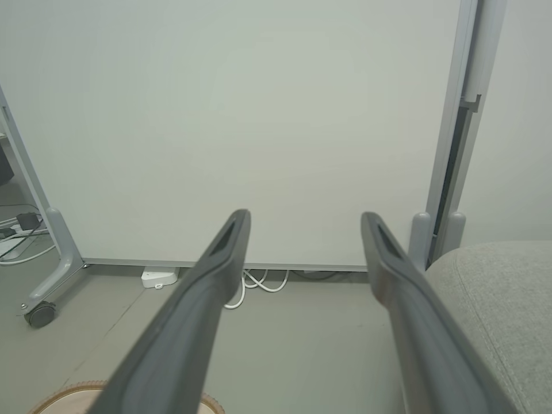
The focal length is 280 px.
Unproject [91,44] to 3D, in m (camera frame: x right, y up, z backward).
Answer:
(-0.370, 0.326, -0.588)

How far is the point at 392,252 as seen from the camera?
83 mm

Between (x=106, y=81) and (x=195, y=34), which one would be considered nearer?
(x=195, y=34)

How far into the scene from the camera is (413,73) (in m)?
0.50

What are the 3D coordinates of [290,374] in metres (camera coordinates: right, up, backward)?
(0.030, -0.345, -0.577)

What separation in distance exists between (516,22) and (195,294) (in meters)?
0.67

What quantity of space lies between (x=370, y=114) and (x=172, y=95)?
0.41m

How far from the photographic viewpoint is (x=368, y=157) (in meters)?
0.59

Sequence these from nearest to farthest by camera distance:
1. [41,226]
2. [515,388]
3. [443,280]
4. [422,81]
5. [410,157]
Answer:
[515,388] → [443,280] → [422,81] → [410,157] → [41,226]

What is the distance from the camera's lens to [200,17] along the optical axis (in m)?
0.53

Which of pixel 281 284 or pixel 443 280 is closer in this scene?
pixel 443 280

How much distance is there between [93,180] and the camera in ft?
2.44

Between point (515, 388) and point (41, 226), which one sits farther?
point (41, 226)

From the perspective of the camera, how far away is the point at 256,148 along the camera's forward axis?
0.63 meters

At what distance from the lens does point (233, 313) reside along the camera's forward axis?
73.6 centimetres

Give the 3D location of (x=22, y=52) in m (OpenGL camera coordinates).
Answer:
(-0.536, 0.328, -0.621)

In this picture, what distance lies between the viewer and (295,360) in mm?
603

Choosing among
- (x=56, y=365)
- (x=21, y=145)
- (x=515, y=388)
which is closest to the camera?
(x=515, y=388)

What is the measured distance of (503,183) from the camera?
22.21 inches

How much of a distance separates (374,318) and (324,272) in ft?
0.68

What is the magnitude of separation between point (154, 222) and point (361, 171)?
0.55 m

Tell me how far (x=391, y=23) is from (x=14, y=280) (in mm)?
1268

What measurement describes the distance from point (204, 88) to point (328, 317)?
0.60m
